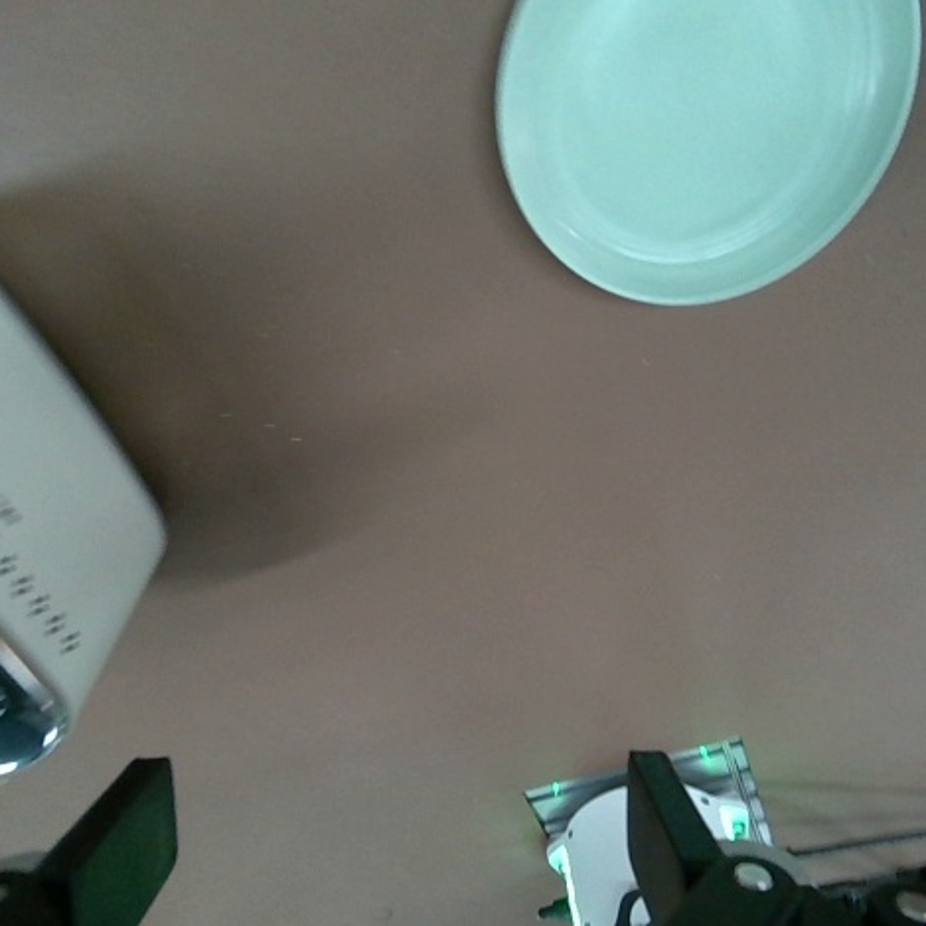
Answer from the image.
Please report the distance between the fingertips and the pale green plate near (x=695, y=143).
35.3cm

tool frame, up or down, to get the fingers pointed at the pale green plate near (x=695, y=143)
up

